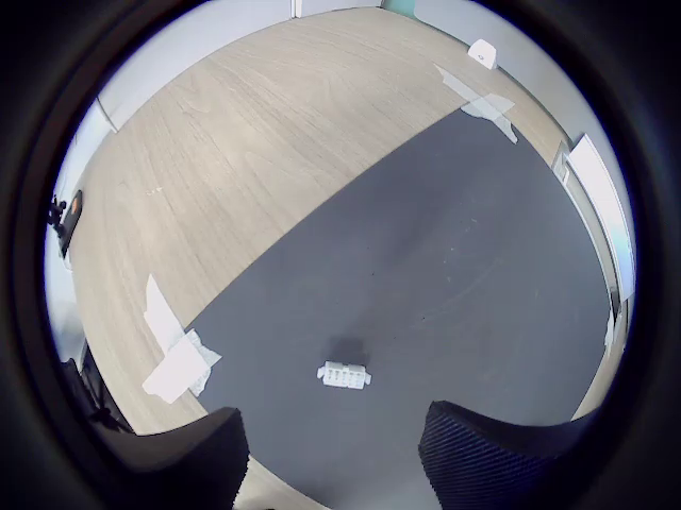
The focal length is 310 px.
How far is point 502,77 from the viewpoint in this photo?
10.46 inches

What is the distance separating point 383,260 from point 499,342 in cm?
10.9

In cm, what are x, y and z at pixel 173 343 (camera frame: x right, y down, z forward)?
(-12.5, 5.9, 17.7)

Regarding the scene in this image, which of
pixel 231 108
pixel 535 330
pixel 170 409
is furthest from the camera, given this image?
pixel 231 108

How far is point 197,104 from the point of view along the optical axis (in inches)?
8.95

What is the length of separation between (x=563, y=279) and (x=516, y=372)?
0.10 meters

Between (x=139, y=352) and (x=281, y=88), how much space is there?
27.2cm

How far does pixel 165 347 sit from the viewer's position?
0.18m

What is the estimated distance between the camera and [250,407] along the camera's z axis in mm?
171

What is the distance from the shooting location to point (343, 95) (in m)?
0.23

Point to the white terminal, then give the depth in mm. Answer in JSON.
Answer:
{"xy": [344, 374], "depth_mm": 161}

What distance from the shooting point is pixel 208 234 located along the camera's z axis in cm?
19.7

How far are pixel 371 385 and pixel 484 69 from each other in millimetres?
410

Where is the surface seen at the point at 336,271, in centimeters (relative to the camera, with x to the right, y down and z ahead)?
(-0.4, 0.5, 19.4)

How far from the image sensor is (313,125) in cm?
22.0

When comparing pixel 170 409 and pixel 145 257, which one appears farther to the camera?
pixel 145 257

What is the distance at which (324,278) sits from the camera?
0.632 ft

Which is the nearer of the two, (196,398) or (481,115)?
(196,398)
